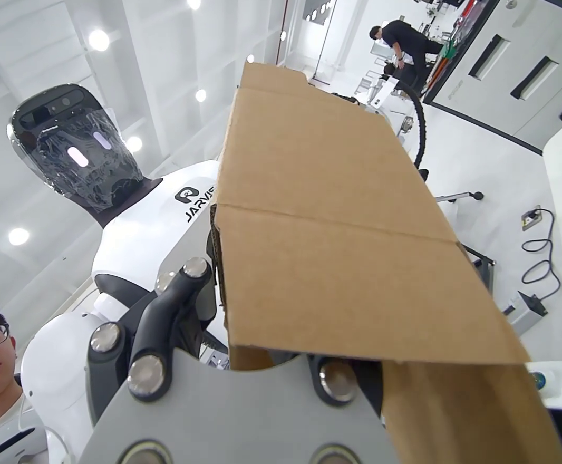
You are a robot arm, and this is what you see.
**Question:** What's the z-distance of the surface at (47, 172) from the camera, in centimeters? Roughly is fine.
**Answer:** 35 centimeters.

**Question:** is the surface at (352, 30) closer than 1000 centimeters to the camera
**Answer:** Yep.

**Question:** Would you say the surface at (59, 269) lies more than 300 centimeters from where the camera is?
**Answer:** Yep.

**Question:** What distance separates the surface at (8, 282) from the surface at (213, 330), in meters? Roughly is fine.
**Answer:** 5.96 meters.

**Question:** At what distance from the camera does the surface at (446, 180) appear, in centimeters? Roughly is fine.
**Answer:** 247 centimeters.

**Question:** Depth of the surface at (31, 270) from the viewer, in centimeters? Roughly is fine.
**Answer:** 409 centimeters.

